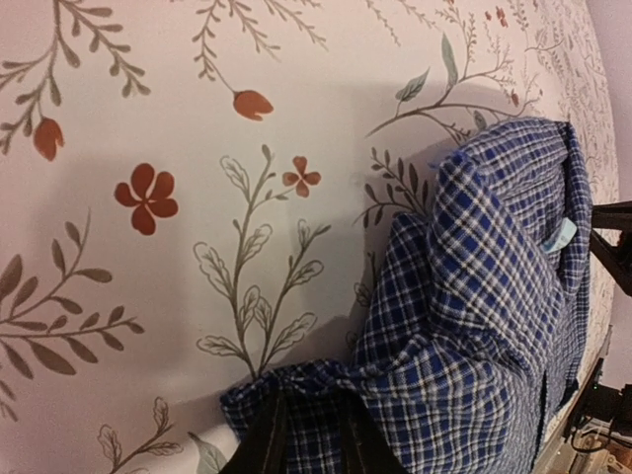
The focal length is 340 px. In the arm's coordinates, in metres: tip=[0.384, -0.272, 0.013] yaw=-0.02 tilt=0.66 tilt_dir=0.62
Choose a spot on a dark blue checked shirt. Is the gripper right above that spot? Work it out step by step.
Dark blue checked shirt: at (464, 365)
Where the gripper would land: (314, 402)
Gap right in the picture ~ 0.033 m
Gap up in the picture ~ 0.015 m
Picture right, in the arm's axes = (cos(yaw), sin(yaw)) = (cos(-0.02), sin(-0.02)) = (1.000, -0.020)
Picture up, in the arm's axes = (-sin(yaw), cos(yaw)) = (0.020, 1.000)
Move = gap right * picture right + gap up * picture up = 0.033 * (1.000, -0.020) + 0.015 * (0.020, 1.000) = (0.033, 0.014) m
New position = tip + move = (0.384, -0.272) + (0.033, 0.014) = (0.417, -0.258) m
Length of the move = sqrt(0.033**2 + 0.014**2) = 0.036 m
Lined up (within 0.02 m)? 0.036 >= 0.02, so no
